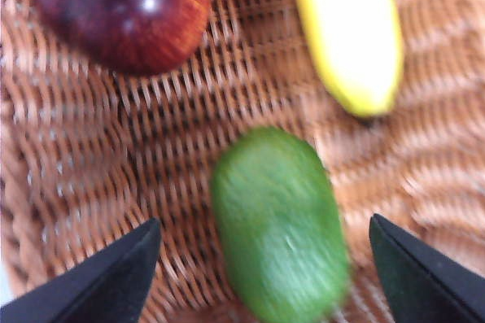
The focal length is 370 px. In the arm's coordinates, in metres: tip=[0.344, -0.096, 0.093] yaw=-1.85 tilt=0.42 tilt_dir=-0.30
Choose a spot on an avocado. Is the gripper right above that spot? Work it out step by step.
Avocado: pixel (275, 210)
Going straight down, the gripper lands at: (269, 221)
Gap right in the image ≈ 0.003 m
Gap up in the image ≈ 0.004 m
Image right, in the arm's axes = (cos(yaw), sin(yaw)) = (cos(-1.85), sin(-1.85)) = (-0.276, -0.961)
Image up, in the arm's axes = (-sin(yaw), cos(yaw)) = (0.961, -0.276)
Move = gap right × image right + gap up × image up = 0.003 × (-0.276, -0.961) + 0.004 × (0.961, -0.276) = (0.003, -0.004) m
Goal = tip + move = (0.344, -0.096) + (0.003, -0.004) = (0.347, -0.100) m
Distance to move = √(0.003² + (-0.004)²) = 0.005 m
Lined up (within 0.02 m)? 0.005 < 0.02, so yes
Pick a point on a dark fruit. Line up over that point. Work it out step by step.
Dark fruit: pixel (128, 2)
Going straight down, the gripper lands at: (269, 221)
Gap right in the image ≈ -0.047 m
Gap up in the image ≈ 0.077 m
Image right, in the arm's axes = (cos(yaw), sin(yaw)) = (cos(-1.85), sin(-1.85)) = (-0.276, -0.961)
Image up, in the arm's axes = (-sin(yaw), cos(yaw)) = (0.961, -0.276)
Move = gap right × image right + gap up × image up = -0.047 × (-0.276, -0.961) + 0.077 × (0.961, -0.276) = (0.087, 0.024) m
Goal = tip + move = (0.344, -0.096) + (0.087, 0.024) = (0.431, -0.072) m
Distance to move = √(0.087² + 0.024²) = 0.090 m
Already lined up (within 0.02 m)? 0.090 ≥ 0.02, so no
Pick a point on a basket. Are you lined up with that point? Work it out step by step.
Basket: pixel (107, 151)
Going straight down, the gripper lands at: (269, 221)
Gap right in the image ≈ -0.074 m
Gap up in the image ≈ 0.027 m
Image right, in the arm's axes = (cos(yaw), sin(yaw)) = (cos(-1.85), sin(-1.85)) = (-0.276, -0.961)
Image up, in the arm's axes = (-sin(yaw), cos(yaw)) = (0.961, -0.276)
Move = gap right × image right + gap up × image up = -0.074 × (-0.276, -0.961) + 0.027 × (0.961, -0.276) = (0.046, 0.064) m
Goal = tip + move = (0.344, -0.096) + (0.046, 0.064) = (0.390, -0.032) m
Distance to move = √(0.046² + 0.064²) = 0.079 m
Lined up (within 0.02 m)? 0.079 ≥ 0.02, so no
